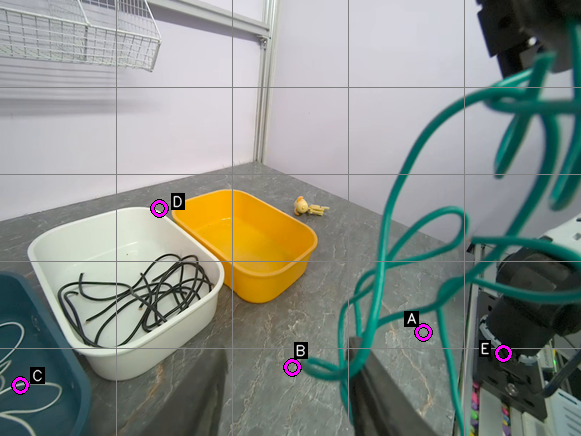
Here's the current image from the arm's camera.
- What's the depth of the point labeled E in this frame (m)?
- about 0.350 m
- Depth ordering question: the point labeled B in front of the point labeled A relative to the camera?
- yes
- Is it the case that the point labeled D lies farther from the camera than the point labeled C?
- yes
